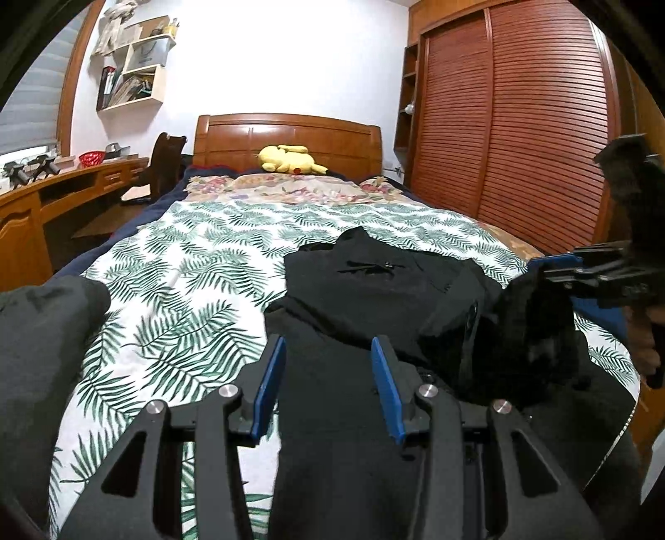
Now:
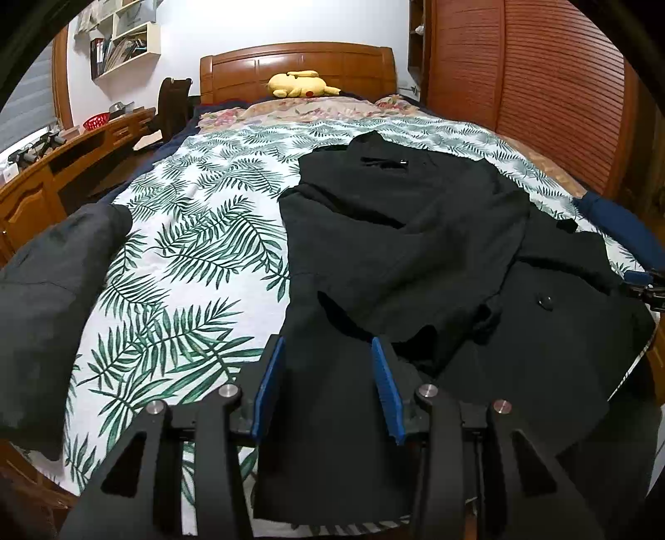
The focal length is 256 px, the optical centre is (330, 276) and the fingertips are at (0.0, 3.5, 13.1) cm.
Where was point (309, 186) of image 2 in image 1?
[295, 302]
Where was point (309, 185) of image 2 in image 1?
[295, 300]
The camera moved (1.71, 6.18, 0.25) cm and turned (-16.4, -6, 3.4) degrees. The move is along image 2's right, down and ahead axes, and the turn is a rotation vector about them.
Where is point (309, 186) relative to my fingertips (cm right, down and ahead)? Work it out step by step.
Match in image 1: (295, 302)
Lens distortion: too large to triangulate
Depth by eye ≈ 33.8 cm
Right of the camera ≈ -2.8 cm
Down from the camera ≈ -12.5 cm
Offset = (right, down, depth) - fingertips = (-2.8, -12.5, 33.8) - (0.0, 3.5, 13.1) = (-2.8, -16.0, 20.7) cm
Between the fingers? no
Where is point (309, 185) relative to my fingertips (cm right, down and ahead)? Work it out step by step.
Match in image 1: (295, 300)
Lens distortion: too large to triangulate
Depth by eye ≈ 34.0 cm
Right of the camera ≈ -2.8 cm
Down from the camera ≈ -12.7 cm
Offset = (right, down, depth) - fingertips = (-2.8, -12.7, 34.0) - (0.0, 3.5, 13.1) = (-2.8, -16.2, 20.9) cm
Between the fingers? no
